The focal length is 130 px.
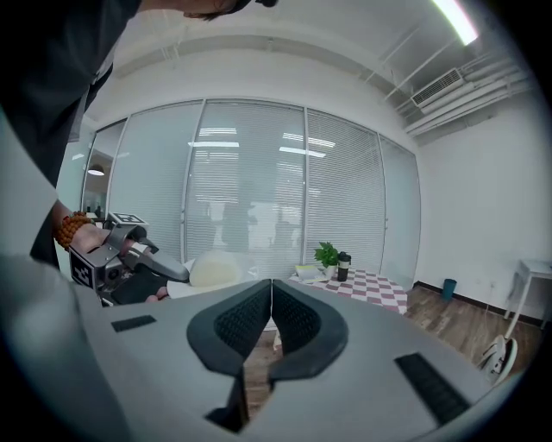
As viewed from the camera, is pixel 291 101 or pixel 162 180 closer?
pixel 162 180

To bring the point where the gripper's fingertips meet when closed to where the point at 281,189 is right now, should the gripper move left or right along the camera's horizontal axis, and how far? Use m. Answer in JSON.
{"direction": "right", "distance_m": 0.064}

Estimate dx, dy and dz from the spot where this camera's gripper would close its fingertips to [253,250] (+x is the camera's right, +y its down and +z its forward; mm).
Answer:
(-190, 229, 1018)

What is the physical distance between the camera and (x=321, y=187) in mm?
1220

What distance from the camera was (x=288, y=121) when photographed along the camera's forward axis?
1.183 metres

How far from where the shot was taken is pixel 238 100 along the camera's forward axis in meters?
1.095

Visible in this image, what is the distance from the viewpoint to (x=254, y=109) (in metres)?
1.131

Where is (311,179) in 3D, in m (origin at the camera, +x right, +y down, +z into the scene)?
(0.352, -0.386, 1.207)

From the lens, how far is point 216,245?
107.8 cm

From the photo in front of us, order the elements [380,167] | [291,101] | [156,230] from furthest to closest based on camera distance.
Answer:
[380,167], [291,101], [156,230]

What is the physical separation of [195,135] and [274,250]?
1.352 meters

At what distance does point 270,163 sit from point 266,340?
1.639 metres

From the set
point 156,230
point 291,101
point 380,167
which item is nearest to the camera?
point 156,230

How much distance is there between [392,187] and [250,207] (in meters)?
1.817

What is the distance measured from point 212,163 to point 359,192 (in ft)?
5.034

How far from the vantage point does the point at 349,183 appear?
1.269 meters

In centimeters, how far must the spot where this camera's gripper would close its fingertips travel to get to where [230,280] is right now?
10.1

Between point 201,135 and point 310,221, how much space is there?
1362 mm

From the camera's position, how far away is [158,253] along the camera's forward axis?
0.162m

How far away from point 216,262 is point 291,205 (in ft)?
3.393

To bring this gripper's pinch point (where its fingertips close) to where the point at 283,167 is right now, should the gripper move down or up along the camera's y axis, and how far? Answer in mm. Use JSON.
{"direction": "up", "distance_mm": 530}

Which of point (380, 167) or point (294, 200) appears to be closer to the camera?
point (294, 200)

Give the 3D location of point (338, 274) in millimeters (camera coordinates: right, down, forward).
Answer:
(469, 417, 870)

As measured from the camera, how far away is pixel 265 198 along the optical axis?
1143 mm

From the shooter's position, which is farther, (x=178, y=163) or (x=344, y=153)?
(x=344, y=153)

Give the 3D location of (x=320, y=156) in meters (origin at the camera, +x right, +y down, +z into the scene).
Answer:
(0.462, -0.640, 1.225)

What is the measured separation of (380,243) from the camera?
4.351 feet
